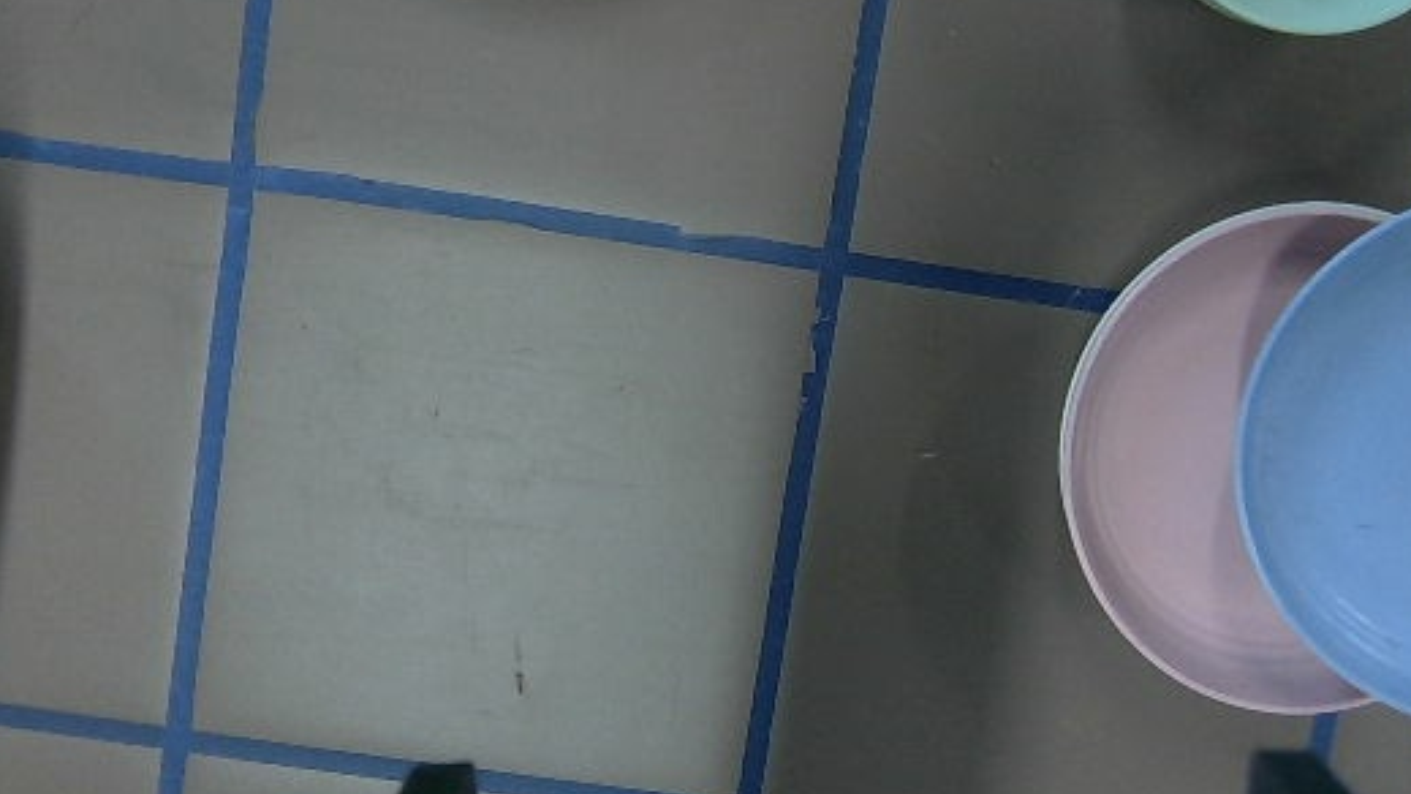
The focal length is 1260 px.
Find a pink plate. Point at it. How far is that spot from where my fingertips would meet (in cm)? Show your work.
Where the fingertips would meet: at (855, 786), depth: about 16.0 cm
Pink plate: at (1151, 409), depth: about 52.2 cm
Ahead = object depth - fingertip depth = 52.2 - 16.0 = 36.2 cm
Right of the fingertips: about 15.1 cm
Down from the fingertips: about -2.6 cm
Total distance = sqrt(ahead^2 + right^2 + down^2) = sqrt(36.2^2 + 15.1^2 + (-2.6)^2) = 39.3 cm
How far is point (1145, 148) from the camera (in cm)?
52.0
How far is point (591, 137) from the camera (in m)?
0.513
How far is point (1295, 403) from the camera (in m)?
0.490
